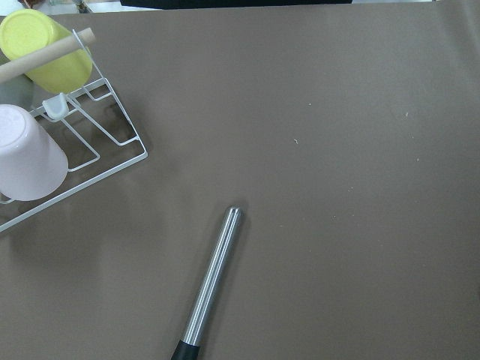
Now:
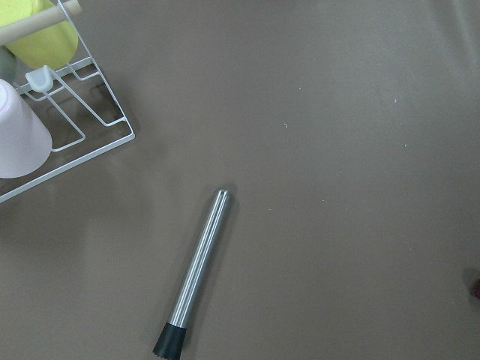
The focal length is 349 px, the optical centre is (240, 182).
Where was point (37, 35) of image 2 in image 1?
[53, 62]
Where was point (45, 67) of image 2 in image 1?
[61, 94]
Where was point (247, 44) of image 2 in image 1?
[256, 61]
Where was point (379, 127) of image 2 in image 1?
[390, 141]
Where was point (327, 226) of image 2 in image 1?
[339, 242]
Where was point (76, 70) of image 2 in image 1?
[90, 91]
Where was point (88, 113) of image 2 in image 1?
[102, 134]
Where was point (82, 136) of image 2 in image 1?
[96, 156]
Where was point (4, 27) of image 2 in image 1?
[22, 57]
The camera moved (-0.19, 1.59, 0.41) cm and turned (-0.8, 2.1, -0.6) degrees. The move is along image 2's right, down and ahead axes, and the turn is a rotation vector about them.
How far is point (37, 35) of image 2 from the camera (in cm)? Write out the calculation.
Same point in image 1: (53, 62)
Lens distortion: small
With the camera's turn undone = (53, 62) rotated by (0.8, -2.1, 0.6) degrees = (37, 52)
Shift in y = 52 − 35 = 17 px
Pixels from centre = 52 − 182 = -130 px
Depth = (focal length × move down − pixels from centre × move ahead) ÷ shift = (349 × 1.59 − (-130) × 0.41) ÷ 17 = (554.91 − (-53.3)) ÷ 17 = 608.21 ÷ 17 = 35.8 cm
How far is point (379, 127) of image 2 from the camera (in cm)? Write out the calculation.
Same point in image 1: (390, 141)
Lens distortion: small
With the camera's turn undone = (390, 141) rotated by (0.8, -2.1, 0.6) degrees = (376, 138)
Shift in y = 138 − 127 = 11 px
Pixels from centre = 138 − 182 = -44 px
Depth = (focal length × move down − pixels from centre × move ahead) ÷ shift = (349 × 1.59 − (-44) × 0.41) ÷ 11 = (554.91 − (-18.04)) ÷ 11 = 572.95 ÷ 11 = 52.1 cm
